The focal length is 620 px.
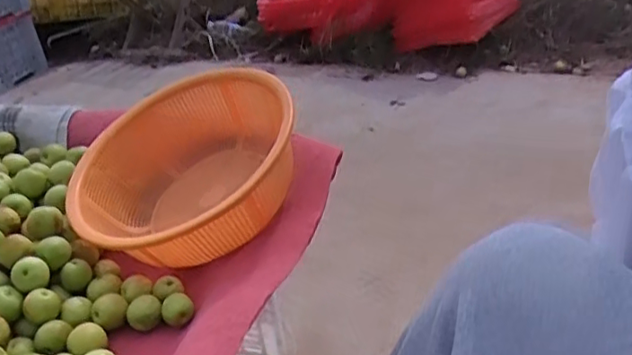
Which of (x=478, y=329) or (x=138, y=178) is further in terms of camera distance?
(x=138, y=178)

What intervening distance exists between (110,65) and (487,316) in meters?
1.781

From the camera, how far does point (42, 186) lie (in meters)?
0.689

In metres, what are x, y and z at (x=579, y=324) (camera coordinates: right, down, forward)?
(0.185, 0.103, 0.435)

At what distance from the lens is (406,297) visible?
3.666 ft

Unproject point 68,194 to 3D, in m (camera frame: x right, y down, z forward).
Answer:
(-0.265, 0.018, 0.665)

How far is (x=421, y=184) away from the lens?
1370mm

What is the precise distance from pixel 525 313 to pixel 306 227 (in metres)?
0.246

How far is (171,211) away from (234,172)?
3.64 inches

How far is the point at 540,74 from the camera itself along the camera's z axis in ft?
5.207

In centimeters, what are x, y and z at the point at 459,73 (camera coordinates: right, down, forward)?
(34.6, -25.3, 150.0)

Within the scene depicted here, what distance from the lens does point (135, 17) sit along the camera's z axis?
6.517 feet

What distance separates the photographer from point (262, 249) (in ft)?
2.030

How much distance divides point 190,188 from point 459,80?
96.5cm

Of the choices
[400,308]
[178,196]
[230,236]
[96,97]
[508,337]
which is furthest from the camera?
[96,97]

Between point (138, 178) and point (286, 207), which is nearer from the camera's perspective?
point (286, 207)

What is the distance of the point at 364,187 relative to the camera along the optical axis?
1.447 meters

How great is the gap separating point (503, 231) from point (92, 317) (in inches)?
14.87

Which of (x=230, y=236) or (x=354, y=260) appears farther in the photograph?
(x=354, y=260)

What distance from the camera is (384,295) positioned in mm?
1107

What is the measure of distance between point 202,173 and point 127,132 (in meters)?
0.102

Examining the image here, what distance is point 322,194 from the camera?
2.151 feet

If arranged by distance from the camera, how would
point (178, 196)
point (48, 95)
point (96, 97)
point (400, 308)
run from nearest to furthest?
1. point (178, 196)
2. point (400, 308)
3. point (96, 97)
4. point (48, 95)
